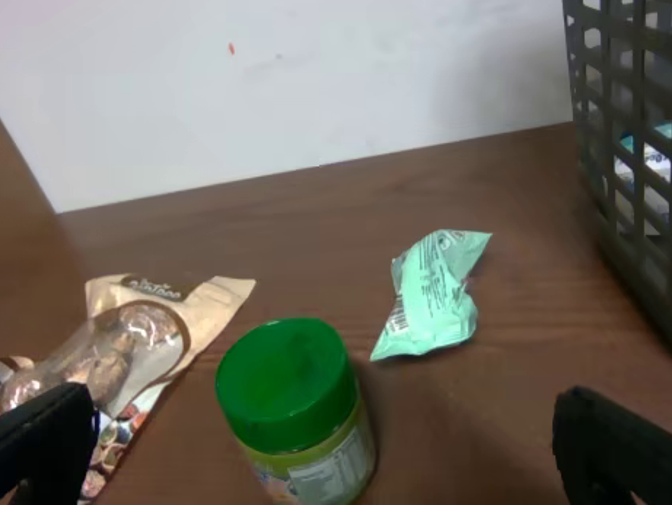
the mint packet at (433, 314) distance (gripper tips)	210 millimeters
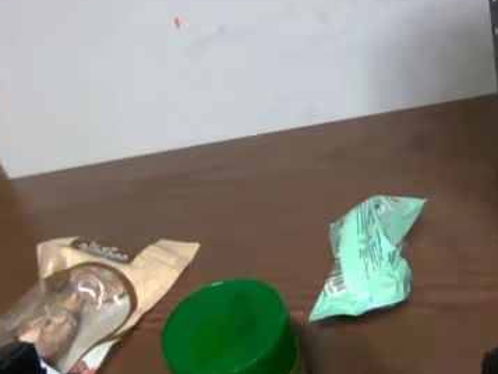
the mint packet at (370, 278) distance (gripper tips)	211 millimeters
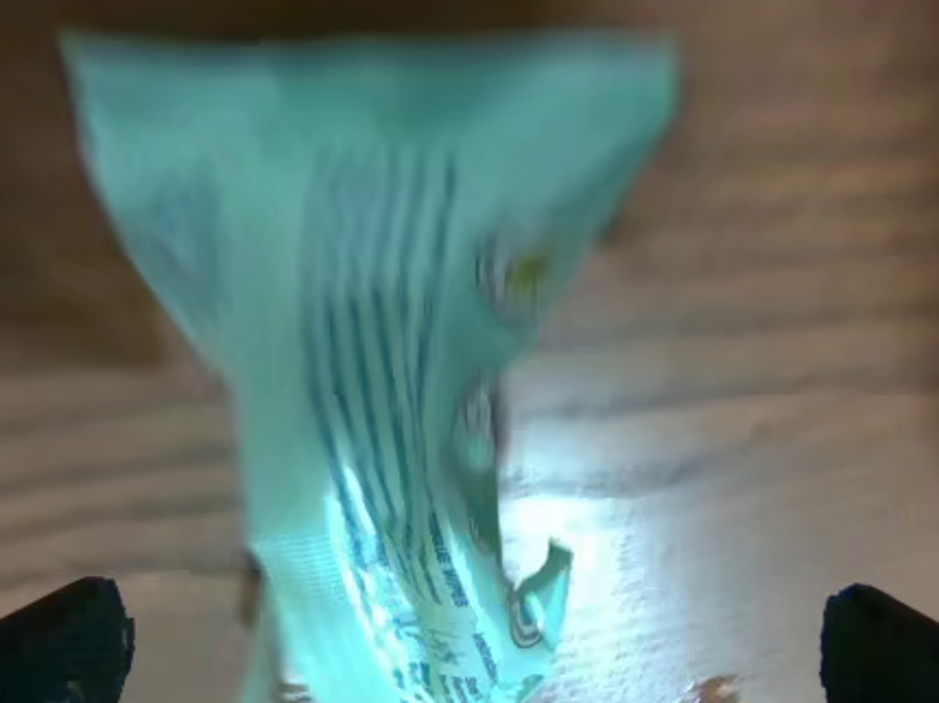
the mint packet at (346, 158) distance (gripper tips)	62 millimeters
